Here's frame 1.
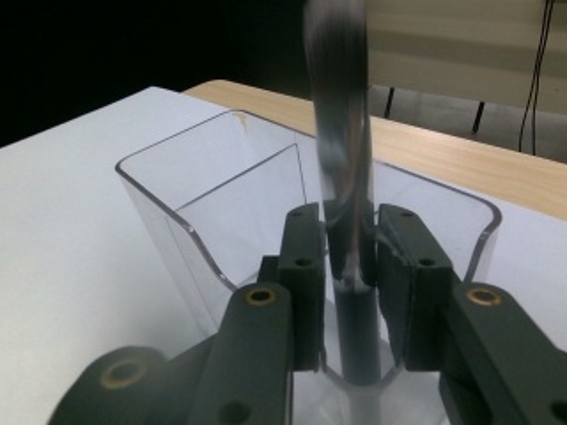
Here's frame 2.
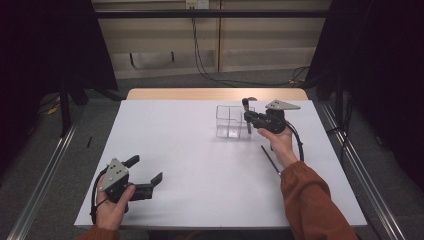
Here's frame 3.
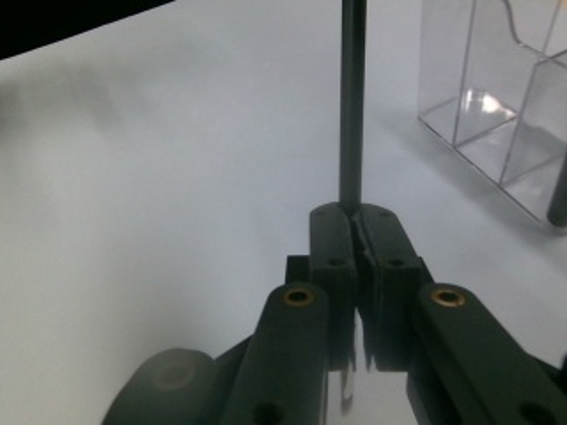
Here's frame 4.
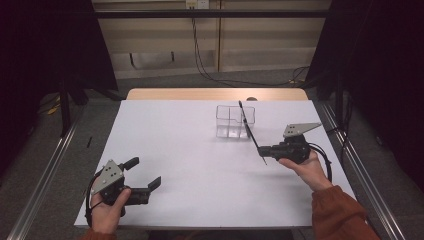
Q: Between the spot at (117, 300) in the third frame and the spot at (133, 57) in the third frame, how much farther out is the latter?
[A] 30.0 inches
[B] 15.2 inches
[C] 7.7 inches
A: C
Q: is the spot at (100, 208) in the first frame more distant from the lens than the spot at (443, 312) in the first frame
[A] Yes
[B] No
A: A
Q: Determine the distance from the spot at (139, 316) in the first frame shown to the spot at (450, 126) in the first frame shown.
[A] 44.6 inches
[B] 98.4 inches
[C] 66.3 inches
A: C
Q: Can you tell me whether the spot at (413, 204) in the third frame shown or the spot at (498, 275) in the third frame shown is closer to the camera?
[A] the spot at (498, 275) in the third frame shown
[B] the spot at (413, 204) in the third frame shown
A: A
